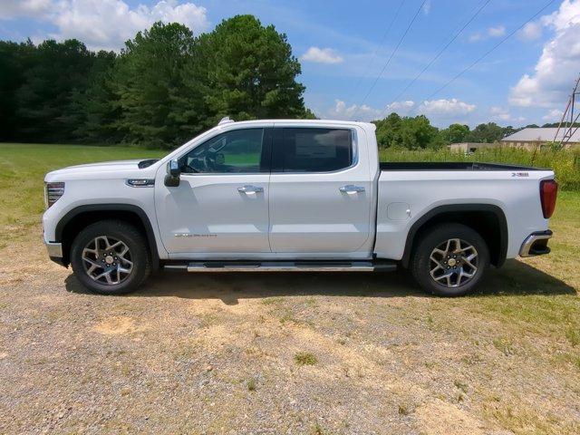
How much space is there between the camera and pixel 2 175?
48.9 feet

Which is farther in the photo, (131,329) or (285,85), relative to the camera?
(285,85)

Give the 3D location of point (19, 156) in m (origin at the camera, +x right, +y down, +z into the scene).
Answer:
(-15.62, -3.53, 25.75)

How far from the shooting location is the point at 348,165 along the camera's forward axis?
4.63 meters

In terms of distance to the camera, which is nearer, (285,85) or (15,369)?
(15,369)

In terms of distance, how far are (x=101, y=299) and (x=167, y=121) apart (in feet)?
171

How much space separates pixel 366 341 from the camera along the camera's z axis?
3.83m

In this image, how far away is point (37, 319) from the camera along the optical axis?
4.22 m

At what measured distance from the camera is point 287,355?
358 cm

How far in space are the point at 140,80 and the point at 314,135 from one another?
54.3 metres

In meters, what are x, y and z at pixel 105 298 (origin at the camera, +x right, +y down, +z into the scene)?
(-1.95, 0.86, 4.71)

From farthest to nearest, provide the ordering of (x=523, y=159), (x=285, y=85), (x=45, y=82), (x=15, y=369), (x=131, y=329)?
1. (x=45, y=82)
2. (x=285, y=85)
3. (x=523, y=159)
4. (x=131, y=329)
5. (x=15, y=369)

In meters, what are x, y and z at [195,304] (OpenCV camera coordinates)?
(-0.98, 0.90, 4.62)

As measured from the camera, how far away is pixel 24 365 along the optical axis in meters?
3.38

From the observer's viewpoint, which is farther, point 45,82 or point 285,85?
point 45,82

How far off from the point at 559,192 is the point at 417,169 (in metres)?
11.5

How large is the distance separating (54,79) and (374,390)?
7607 centimetres

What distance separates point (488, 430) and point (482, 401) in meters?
0.31

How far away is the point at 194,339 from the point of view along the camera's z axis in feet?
12.6

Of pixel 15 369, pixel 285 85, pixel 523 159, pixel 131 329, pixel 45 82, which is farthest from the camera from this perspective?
pixel 45 82

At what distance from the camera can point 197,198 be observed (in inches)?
178

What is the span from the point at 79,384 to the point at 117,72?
65.6 metres

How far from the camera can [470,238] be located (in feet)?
15.4
